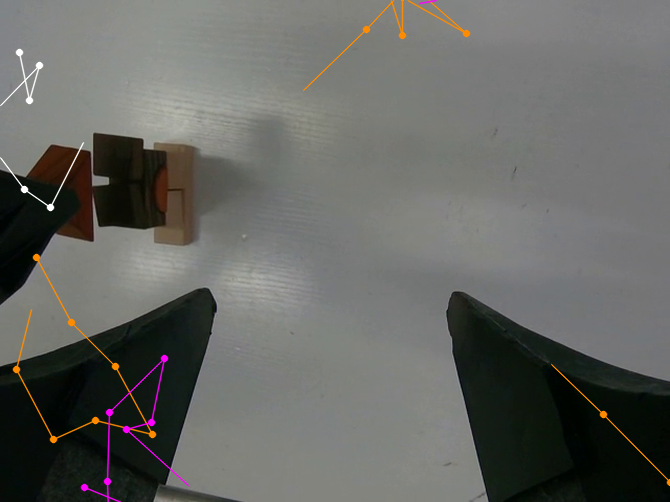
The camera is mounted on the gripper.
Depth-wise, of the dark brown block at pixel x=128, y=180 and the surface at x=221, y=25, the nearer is the dark brown block at pixel x=128, y=180.
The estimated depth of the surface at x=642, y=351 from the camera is 35 cm.
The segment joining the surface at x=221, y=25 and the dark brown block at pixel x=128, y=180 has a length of 16 cm.
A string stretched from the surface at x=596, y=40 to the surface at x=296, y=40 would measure 24 cm.
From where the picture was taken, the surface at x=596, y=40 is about 32 cm away.
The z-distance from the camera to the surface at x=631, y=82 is 32 cm.
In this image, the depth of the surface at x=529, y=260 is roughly 35 cm.
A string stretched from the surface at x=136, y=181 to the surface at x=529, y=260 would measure 32 cm.
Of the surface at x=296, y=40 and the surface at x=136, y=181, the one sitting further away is the surface at x=296, y=40.
